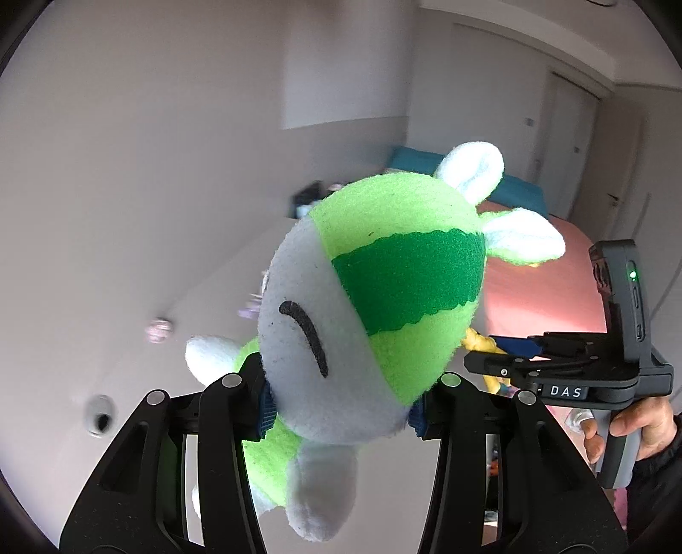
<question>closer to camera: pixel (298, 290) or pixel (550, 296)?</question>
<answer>pixel (298, 290)</answer>
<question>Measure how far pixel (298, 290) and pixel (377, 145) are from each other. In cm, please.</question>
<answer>151.7</answer>
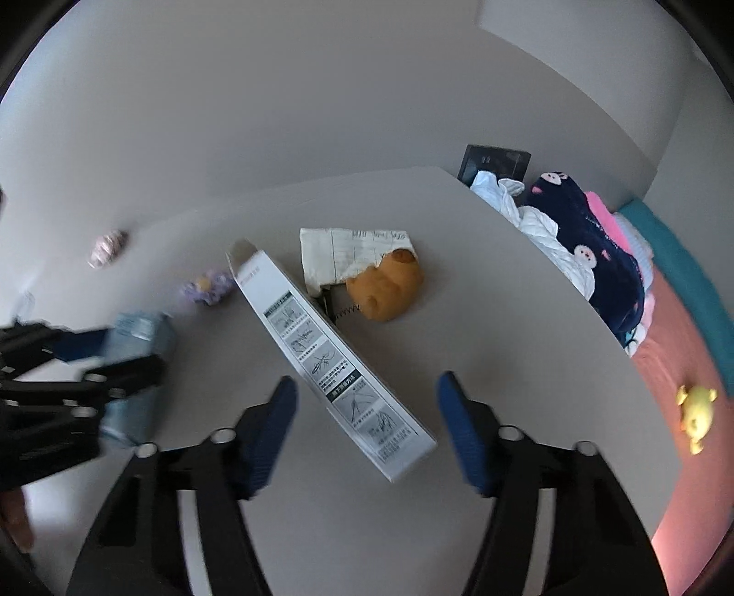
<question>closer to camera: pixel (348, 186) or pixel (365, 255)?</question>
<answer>pixel (365, 255)</answer>
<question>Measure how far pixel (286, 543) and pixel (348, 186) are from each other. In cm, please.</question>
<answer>29.9</answer>
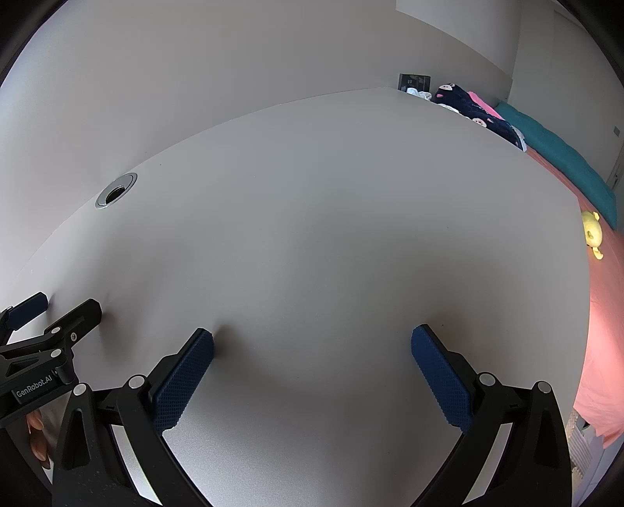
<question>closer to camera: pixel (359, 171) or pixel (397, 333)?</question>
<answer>pixel (397, 333)</answer>
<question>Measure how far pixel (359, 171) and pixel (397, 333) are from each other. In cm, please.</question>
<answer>14.2</answer>
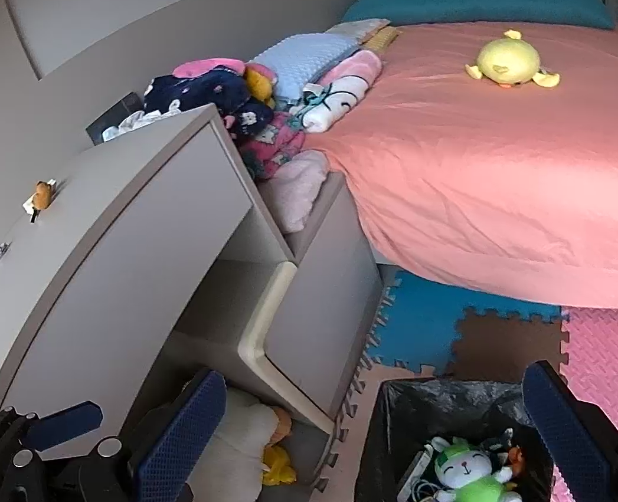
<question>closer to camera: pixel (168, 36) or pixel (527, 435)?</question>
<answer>pixel (527, 435)</answer>
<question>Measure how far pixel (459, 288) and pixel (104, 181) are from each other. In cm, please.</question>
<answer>89.8</answer>
